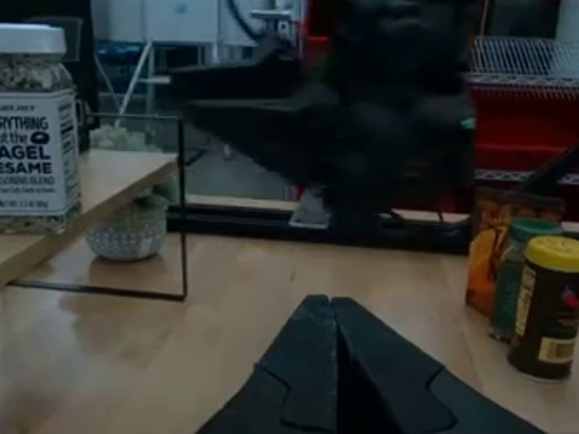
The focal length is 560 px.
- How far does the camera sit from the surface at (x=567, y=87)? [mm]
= 1974
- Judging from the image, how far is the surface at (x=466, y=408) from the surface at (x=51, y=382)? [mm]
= 423
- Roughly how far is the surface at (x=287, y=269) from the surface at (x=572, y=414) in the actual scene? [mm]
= 330
